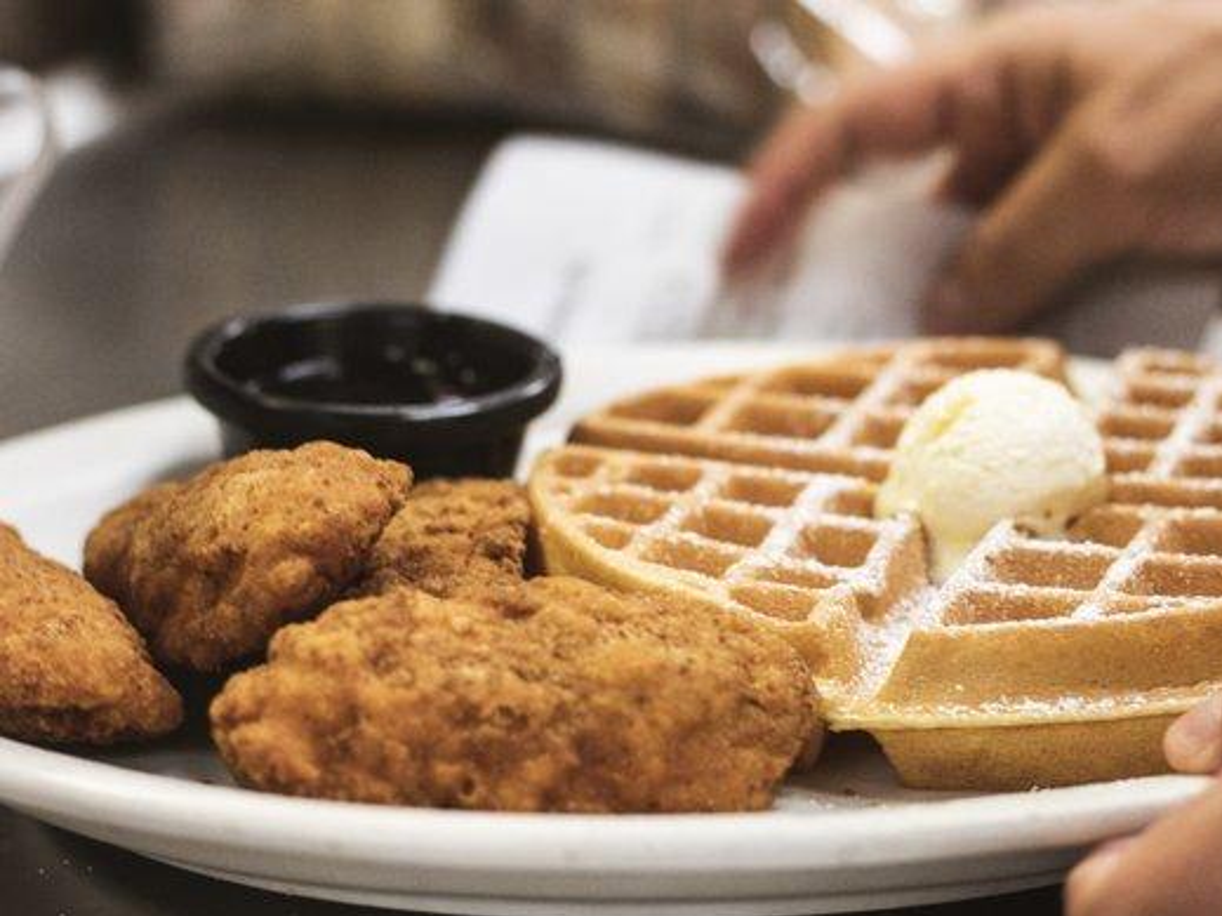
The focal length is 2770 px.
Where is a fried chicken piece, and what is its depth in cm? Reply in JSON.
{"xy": [523, 705], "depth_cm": 39.2}
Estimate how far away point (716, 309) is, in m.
0.68
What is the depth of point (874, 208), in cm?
68.2
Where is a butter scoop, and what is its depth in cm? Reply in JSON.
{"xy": [994, 462], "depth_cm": 47.1}
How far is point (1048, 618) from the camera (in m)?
0.44
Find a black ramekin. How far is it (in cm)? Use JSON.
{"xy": [366, 359], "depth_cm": 53.0}
